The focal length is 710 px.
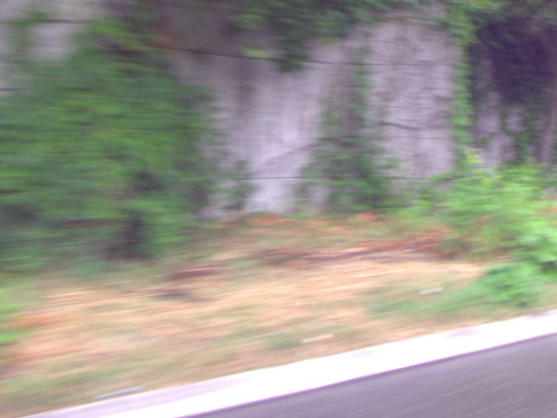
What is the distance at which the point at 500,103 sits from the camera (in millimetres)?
11935

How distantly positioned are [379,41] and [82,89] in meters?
4.41

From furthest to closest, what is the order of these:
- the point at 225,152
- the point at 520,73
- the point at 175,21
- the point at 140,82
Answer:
the point at 520,73
the point at 225,152
the point at 175,21
the point at 140,82

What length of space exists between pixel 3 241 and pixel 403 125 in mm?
5057

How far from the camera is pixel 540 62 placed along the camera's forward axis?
39.1 feet

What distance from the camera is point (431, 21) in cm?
922

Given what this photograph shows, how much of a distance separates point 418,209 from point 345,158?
1.18 m

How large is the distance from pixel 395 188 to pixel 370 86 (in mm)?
1392

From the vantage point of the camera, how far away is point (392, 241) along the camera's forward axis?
24.8ft

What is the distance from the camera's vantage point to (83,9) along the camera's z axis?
258 inches

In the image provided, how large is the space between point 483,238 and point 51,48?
4460mm

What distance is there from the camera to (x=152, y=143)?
7173mm

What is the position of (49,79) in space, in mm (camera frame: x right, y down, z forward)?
(-1902, -1072, 6511)

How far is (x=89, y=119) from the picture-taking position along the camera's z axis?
658 cm

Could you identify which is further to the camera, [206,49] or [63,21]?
[206,49]

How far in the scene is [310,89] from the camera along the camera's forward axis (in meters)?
9.63

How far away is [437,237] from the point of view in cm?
750

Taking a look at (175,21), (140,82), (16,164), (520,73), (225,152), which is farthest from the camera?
(520,73)

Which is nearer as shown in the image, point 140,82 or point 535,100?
point 140,82

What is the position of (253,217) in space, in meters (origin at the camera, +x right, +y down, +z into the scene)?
(-0.28, 0.09, 9.12)

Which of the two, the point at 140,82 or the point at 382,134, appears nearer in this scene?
the point at 140,82

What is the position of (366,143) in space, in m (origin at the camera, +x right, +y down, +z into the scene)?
(1.18, -0.86, 9.60)

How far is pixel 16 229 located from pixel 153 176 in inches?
47.1
